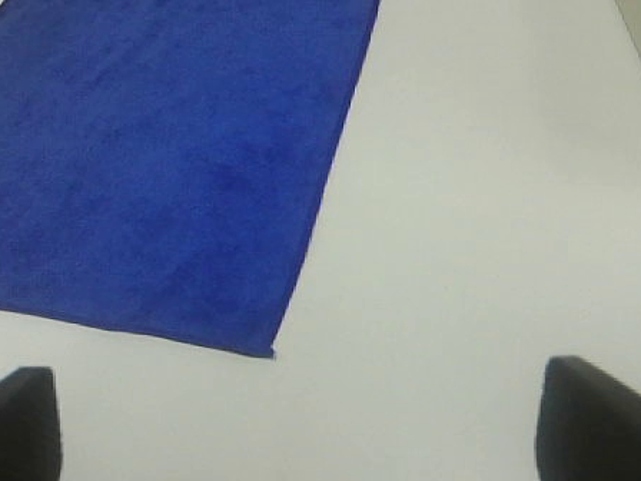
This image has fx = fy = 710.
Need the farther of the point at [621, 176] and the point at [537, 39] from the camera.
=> The point at [537, 39]
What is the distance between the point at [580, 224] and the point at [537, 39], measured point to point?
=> 19.1 cm
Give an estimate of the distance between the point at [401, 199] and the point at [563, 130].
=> 13.3 cm
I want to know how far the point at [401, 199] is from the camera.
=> 47.7 cm
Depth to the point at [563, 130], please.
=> 51.4 cm
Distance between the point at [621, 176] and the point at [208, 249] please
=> 27.7 cm
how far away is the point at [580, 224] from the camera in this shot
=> 46.2 cm
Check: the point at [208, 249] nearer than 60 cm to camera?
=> Yes
